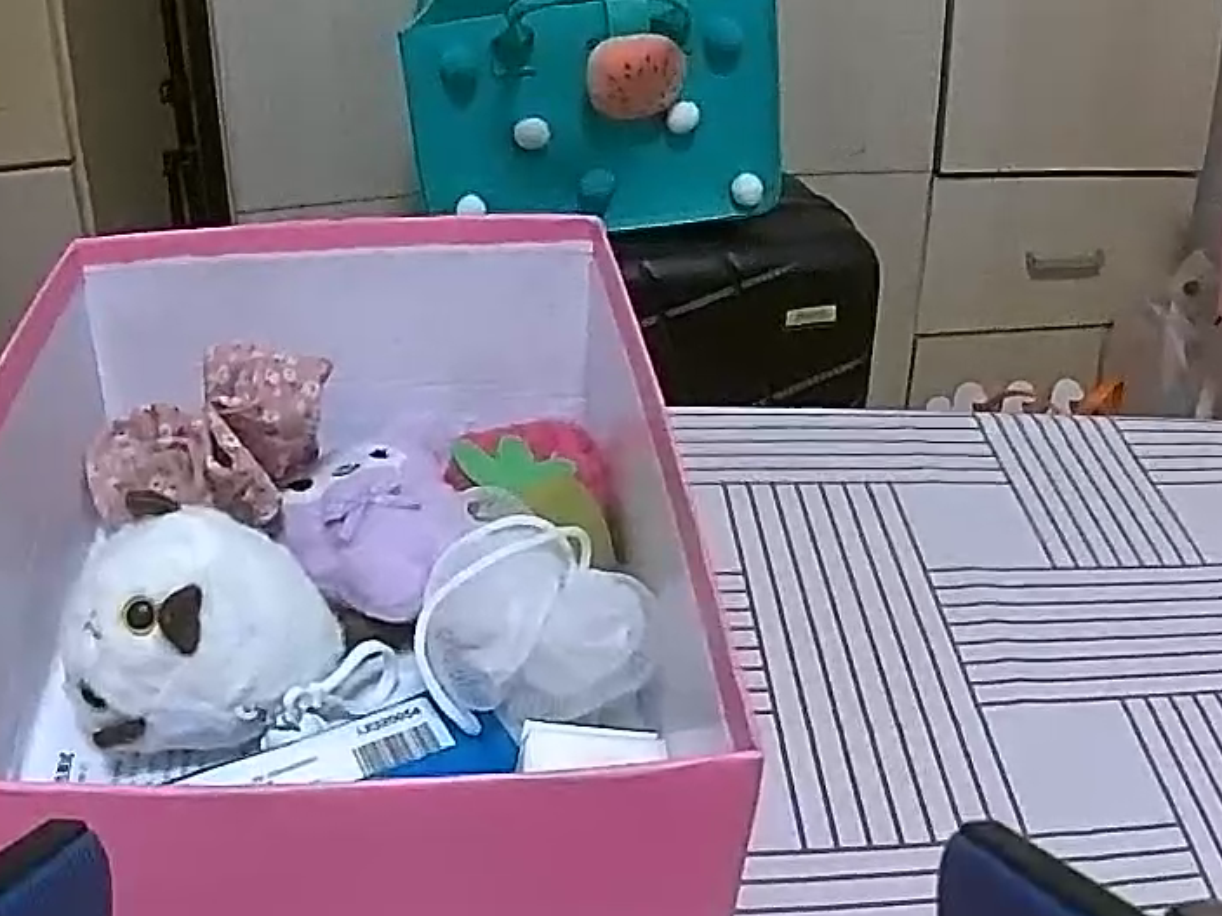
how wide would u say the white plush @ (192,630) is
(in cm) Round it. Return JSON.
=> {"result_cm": 8}
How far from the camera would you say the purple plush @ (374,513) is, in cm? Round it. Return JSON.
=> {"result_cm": 43}
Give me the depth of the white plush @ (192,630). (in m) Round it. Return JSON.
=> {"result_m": 0.36}
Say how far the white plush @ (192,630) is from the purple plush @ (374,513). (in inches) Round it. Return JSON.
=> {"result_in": 4}
